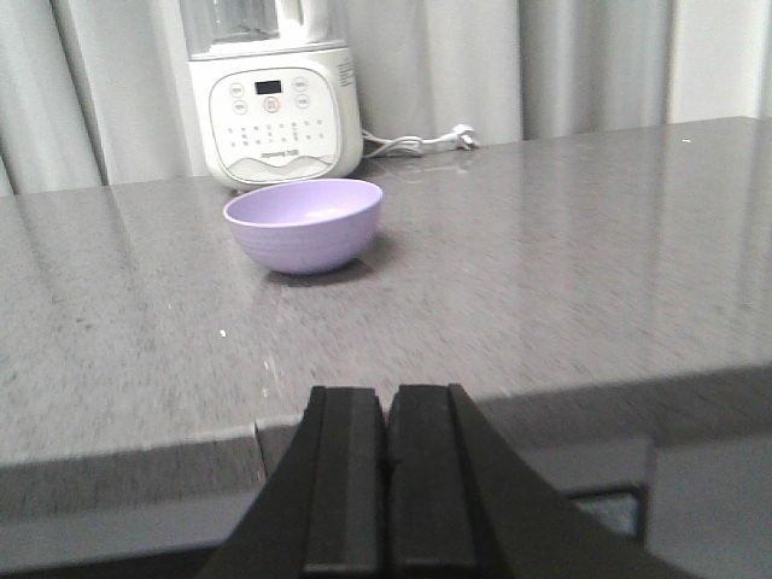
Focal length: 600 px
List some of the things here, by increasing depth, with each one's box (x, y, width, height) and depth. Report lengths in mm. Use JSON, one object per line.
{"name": "purple bowl", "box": [223, 179, 159, 95], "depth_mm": 452}
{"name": "white blender", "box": [180, 0, 183, 191], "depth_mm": 691}
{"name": "white power cord", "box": [362, 124, 118, 34], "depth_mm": 897}

